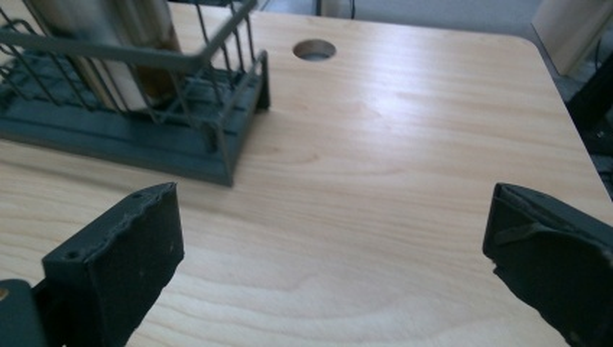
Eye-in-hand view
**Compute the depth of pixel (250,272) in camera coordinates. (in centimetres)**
roughly 19.2 centimetres

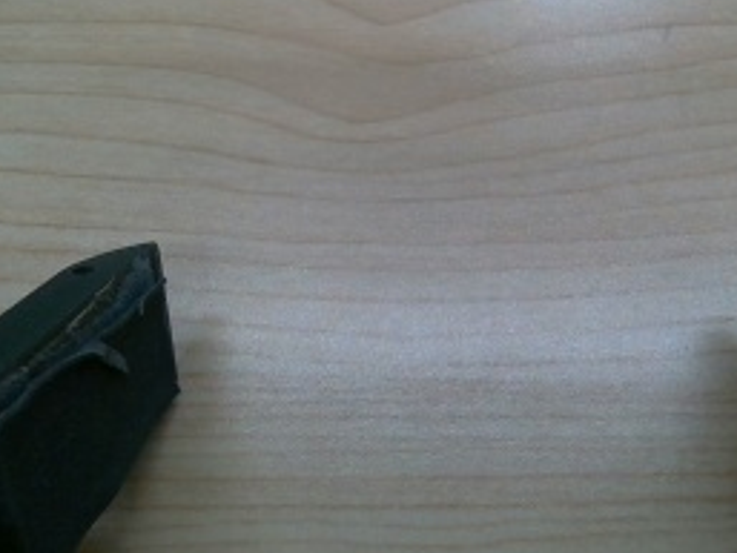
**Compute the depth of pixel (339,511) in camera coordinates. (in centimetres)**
roughly 9.1 centimetres

